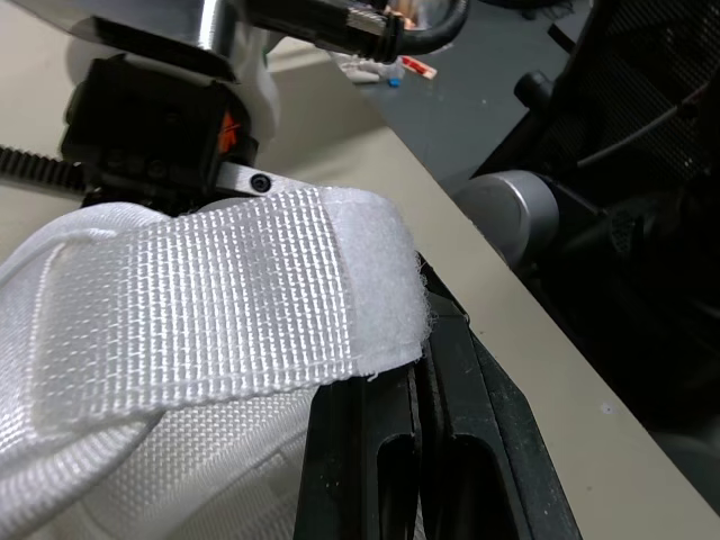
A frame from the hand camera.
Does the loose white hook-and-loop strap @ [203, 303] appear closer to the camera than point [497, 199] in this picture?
yes
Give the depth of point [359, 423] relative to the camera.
6.0cm
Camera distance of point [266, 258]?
6.1cm
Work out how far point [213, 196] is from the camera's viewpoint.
12.2cm
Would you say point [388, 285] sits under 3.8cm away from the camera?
no
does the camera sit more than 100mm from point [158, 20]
no
